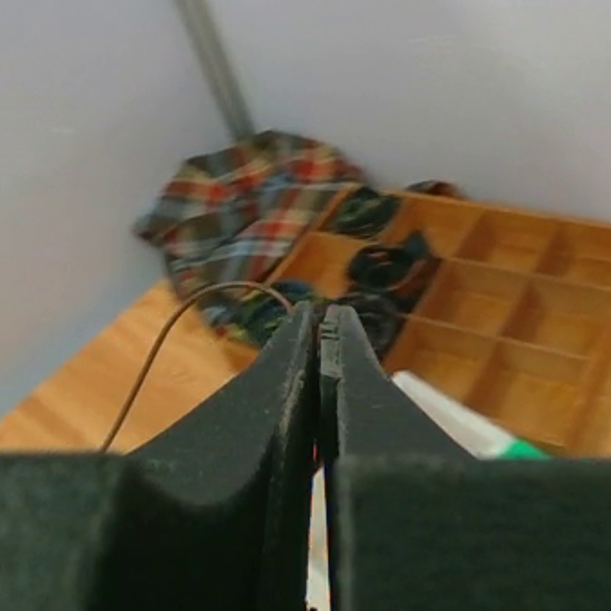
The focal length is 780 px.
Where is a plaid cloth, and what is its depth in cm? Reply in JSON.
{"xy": [243, 198], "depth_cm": 97.6}
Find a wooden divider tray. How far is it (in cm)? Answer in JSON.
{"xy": [510, 327], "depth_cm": 73.8}
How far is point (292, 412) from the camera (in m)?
0.094
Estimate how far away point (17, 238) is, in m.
0.879
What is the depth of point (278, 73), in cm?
97.6
